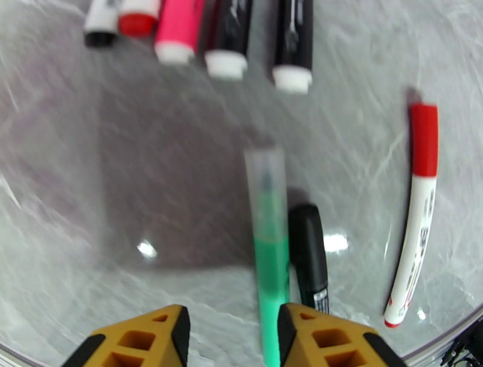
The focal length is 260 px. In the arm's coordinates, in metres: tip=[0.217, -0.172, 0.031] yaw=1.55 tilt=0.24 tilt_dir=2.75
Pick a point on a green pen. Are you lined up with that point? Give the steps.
Green pen: at (270, 265)
Going straight down, the gripper lands at: (235, 275)
Error right in the image ≈ 0.014 m
Error up in the image ≈ 0.013 m
Image right, in the arm's axes = (cos(yaw), sin(yaw)) = (cos(1.55), sin(1.55)) = (0.021, 1.000)
Image up, in the arm's axes = (-sin(yaw), cos(yaw)) = (-1.000, 0.021)
Move = error right · image right + error up · image up = 0.014 · (0.021, 1.000) + 0.013 · (-1.000, 0.021) = (-0.013, 0.014) m
Target = tip + move = (0.217, -0.172) + (-0.013, 0.014) = (0.204, -0.158) m
Length of the move = √((-0.013)² + 0.014²) = 0.019 m
Lined up (within 0.02 m)? 0.019 < 0.02, so yes
